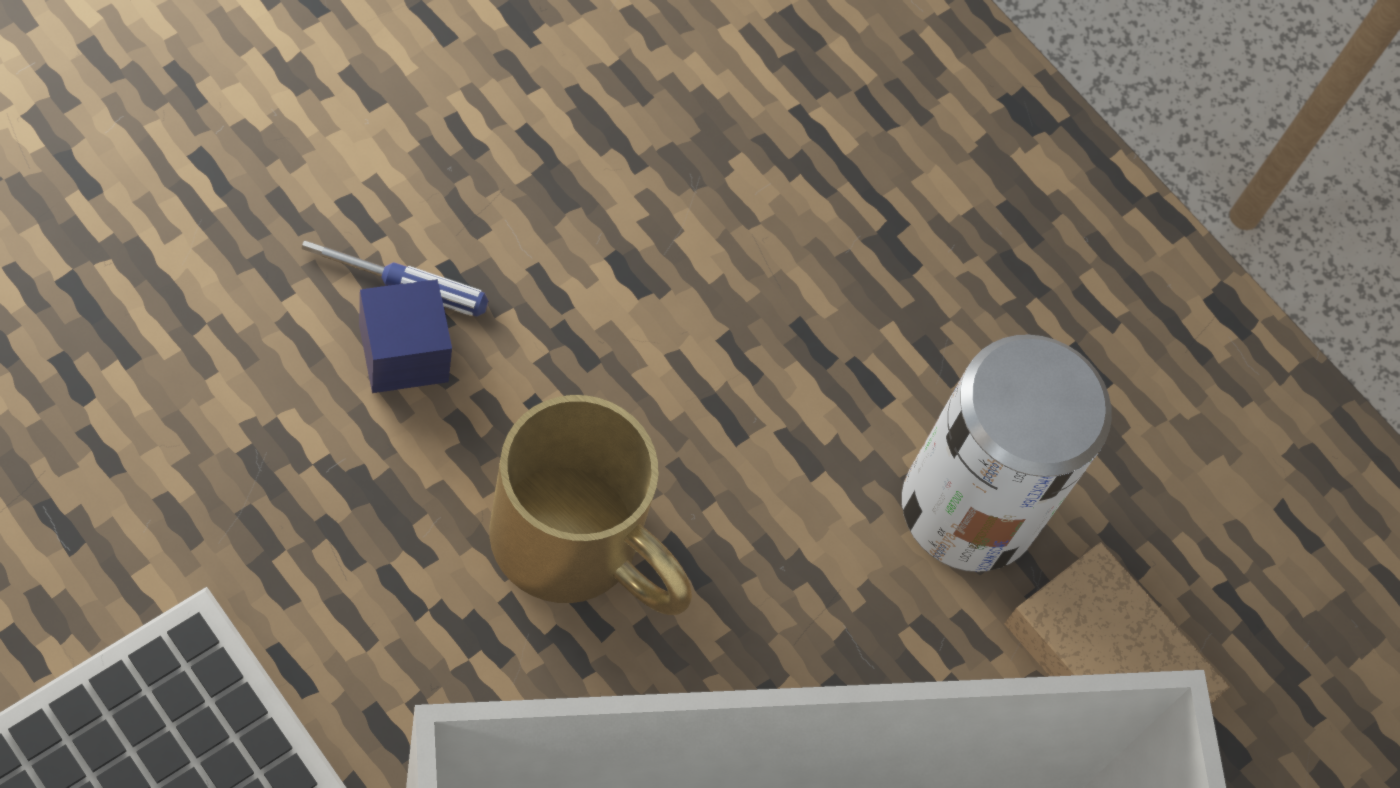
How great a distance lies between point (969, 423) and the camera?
3.220ft

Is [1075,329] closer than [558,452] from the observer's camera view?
No

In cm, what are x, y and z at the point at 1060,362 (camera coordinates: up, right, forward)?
(1.3, 15.4, 99.7)

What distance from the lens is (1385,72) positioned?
2240 mm

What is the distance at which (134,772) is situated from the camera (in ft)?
3.189

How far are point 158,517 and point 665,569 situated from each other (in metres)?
0.232

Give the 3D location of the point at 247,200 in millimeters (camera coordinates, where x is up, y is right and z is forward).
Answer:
(92, -215, 1112)

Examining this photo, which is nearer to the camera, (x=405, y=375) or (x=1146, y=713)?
(x=1146, y=713)

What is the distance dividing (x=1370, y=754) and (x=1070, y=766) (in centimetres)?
17.8

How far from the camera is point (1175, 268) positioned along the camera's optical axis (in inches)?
46.04

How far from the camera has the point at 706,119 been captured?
116.7 centimetres

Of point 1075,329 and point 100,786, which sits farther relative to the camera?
point 1075,329

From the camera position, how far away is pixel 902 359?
1125mm

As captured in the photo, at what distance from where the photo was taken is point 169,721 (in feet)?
3.236

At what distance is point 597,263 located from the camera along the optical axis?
1124 millimetres

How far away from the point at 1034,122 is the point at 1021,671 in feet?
0.971
